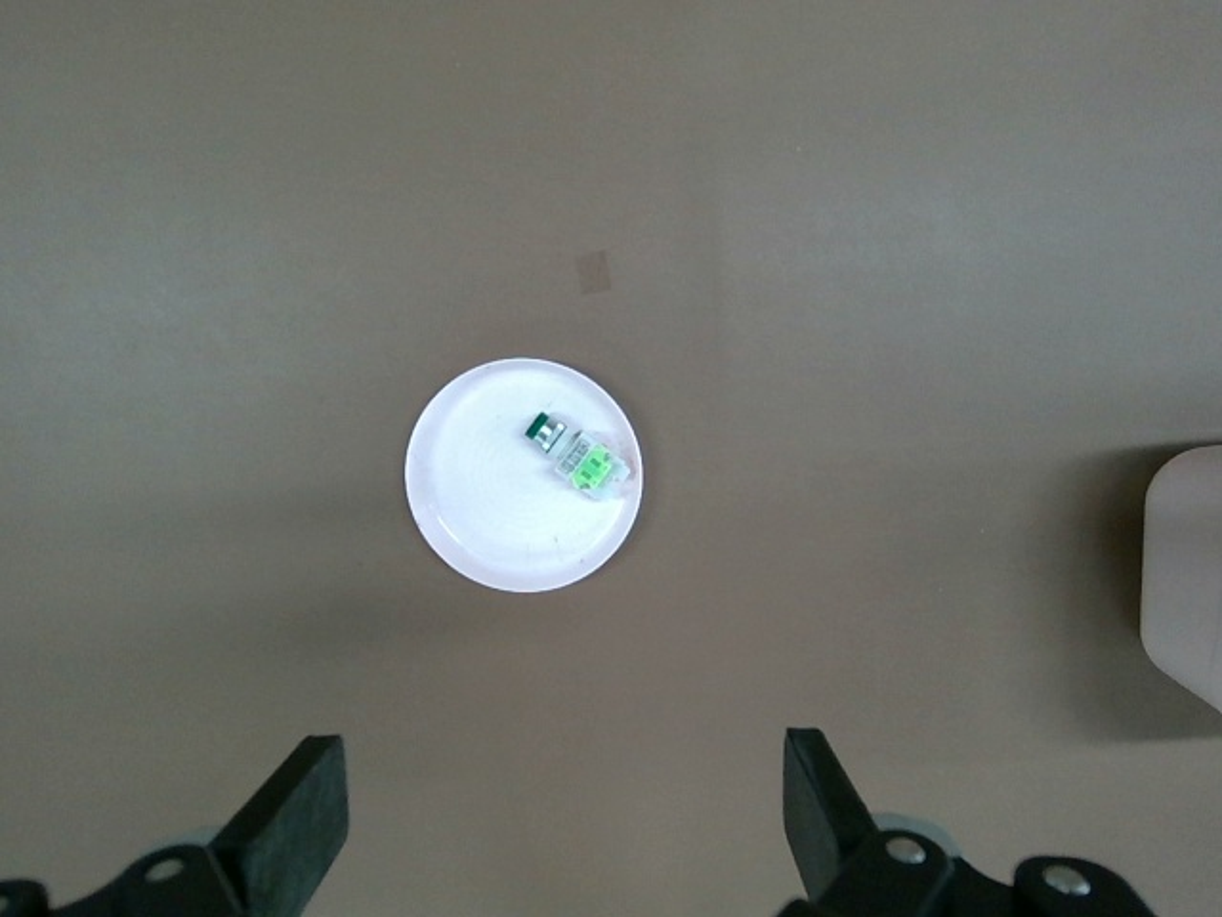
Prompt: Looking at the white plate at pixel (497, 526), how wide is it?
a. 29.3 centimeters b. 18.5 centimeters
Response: b

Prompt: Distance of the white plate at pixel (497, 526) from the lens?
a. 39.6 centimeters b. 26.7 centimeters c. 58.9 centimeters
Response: c

